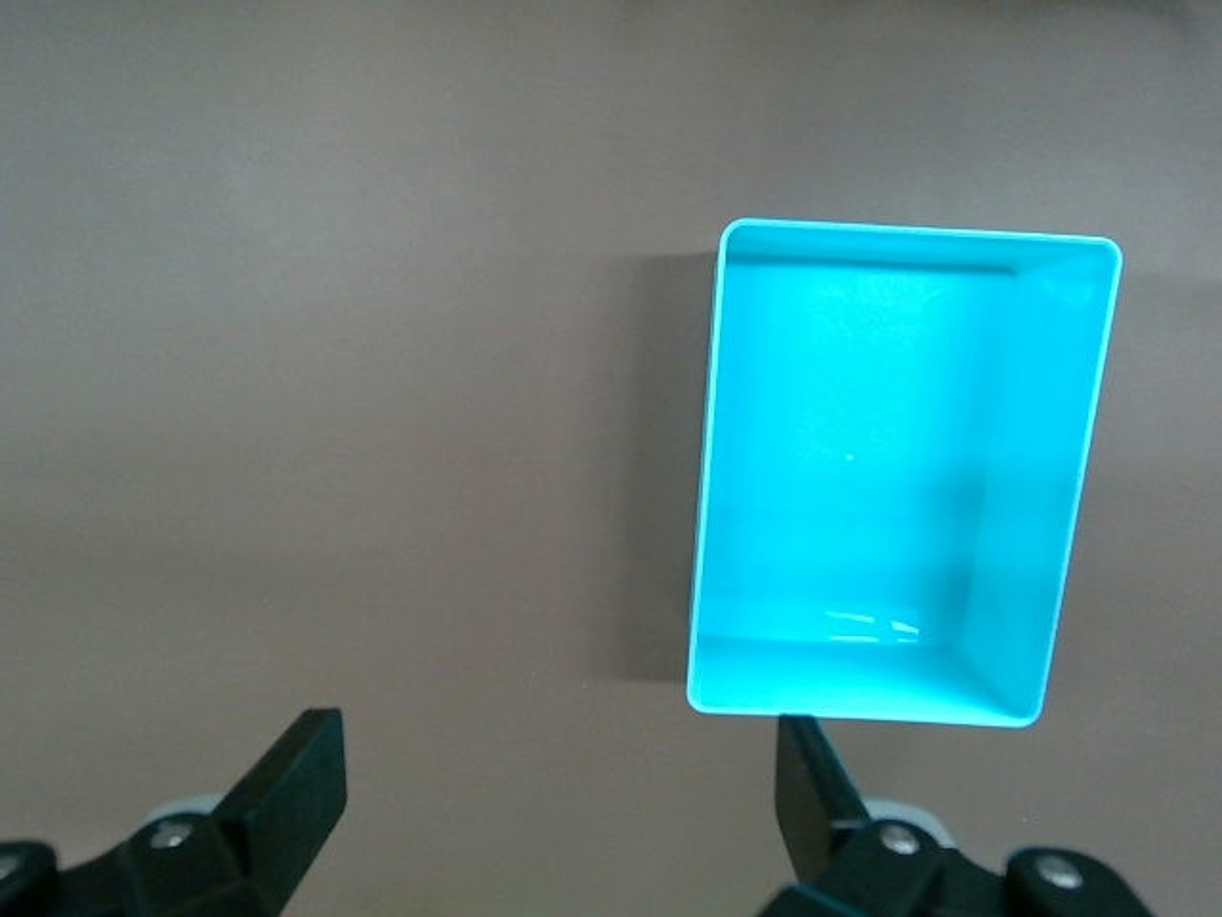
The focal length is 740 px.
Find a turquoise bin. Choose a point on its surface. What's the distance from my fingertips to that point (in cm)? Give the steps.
Where the fingertips would meet: pixel (566, 730), depth ~ 16.4 cm
Turquoise bin: pixel (905, 377), depth ~ 55.2 cm
Ahead = object depth - fingertip depth = 55.2 - 16.4 = 38.8 cm
Right of the fingertips ~ 22.8 cm
Down from the fingertips ~ -12.3 cm
Distance = sqrt(ahead**2 + right**2 + down**2) = sqrt(38.8**2 + 22.8**2 + (-12.3)**2) = 46.7 cm
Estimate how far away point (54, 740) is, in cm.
61.9
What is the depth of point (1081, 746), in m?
0.608
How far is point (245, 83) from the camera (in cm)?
52.3
